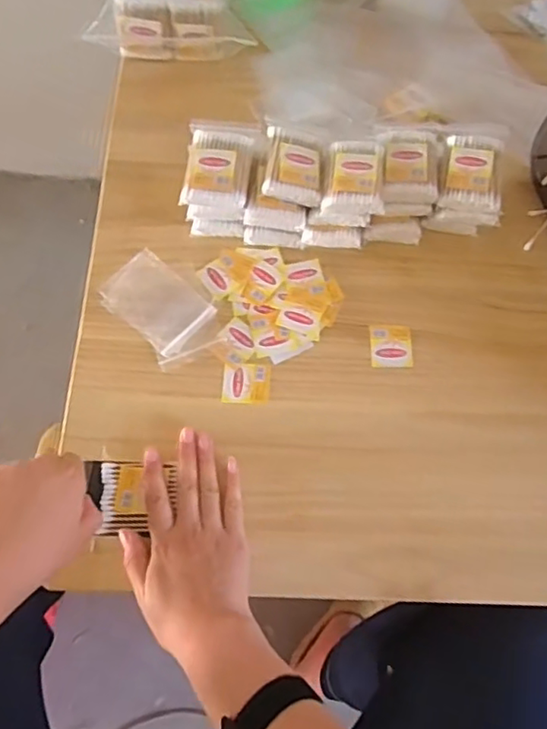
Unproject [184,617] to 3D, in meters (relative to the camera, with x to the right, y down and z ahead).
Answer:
(-0.065, 0.185, 0.447)

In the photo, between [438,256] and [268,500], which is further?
[438,256]

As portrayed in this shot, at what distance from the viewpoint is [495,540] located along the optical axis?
539 mm

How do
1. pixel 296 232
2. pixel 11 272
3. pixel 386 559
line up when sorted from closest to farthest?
pixel 386 559 < pixel 296 232 < pixel 11 272

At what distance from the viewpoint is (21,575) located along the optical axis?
16.31 inches

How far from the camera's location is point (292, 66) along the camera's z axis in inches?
26.77

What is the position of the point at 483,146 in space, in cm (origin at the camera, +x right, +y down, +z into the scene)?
(20.0, -20.8, 57.8)

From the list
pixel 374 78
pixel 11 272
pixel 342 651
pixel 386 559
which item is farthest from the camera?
pixel 11 272

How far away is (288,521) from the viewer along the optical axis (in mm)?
525

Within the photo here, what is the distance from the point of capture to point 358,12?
26.76 inches

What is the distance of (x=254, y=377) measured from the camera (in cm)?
57.2

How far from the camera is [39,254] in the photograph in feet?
3.734

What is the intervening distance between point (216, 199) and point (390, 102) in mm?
242

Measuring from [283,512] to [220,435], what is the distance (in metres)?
0.089

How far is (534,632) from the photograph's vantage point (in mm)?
550

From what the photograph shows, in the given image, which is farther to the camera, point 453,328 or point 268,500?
point 453,328

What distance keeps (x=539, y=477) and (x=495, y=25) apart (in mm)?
541

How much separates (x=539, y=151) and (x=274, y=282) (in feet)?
1.031

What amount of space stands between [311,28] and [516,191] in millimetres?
292

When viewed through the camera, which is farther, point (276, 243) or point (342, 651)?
point (342, 651)

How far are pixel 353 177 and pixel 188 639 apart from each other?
0.417m

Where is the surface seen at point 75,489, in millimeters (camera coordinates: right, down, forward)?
(-155, 98, 479)

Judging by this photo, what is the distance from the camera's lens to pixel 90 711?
0.909m
